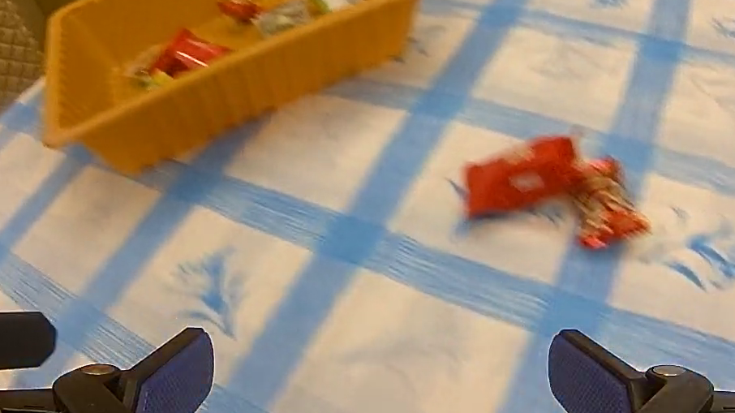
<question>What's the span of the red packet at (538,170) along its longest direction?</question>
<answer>about 59 mm</answer>
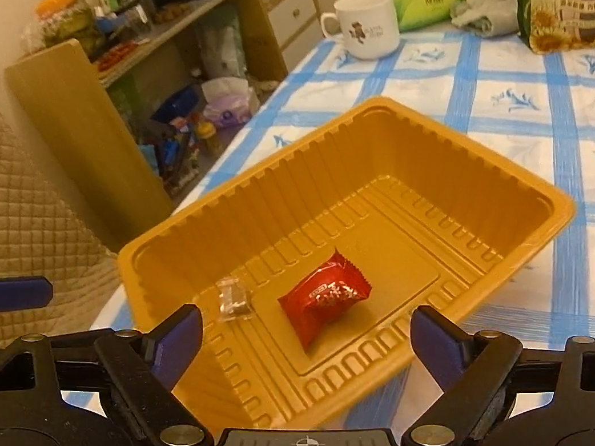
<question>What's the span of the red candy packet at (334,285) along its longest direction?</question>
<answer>about 59 mm</answer>
